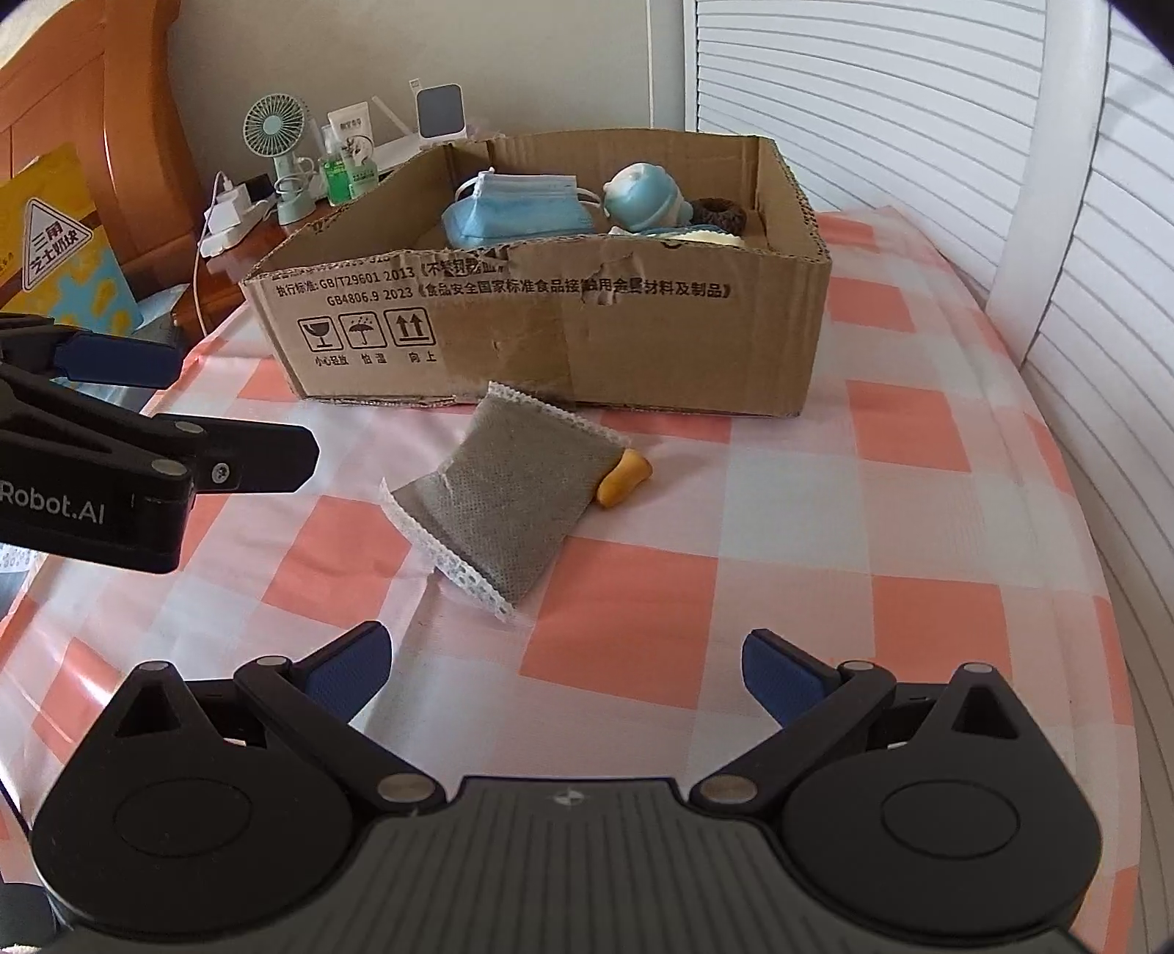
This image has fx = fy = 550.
Measured across, the grey cloth near (499, 508) comes to 4.9 cm.
Looking at the brown hair scrunchie near (719, 213) and the cardboard box near (593, 319), the camera sits closer to the cardboard box.
When the blue face mask near (507, 207) and the grey cloth near (499, 508) are compared by distance to the camera, the closer is the grey cloth.
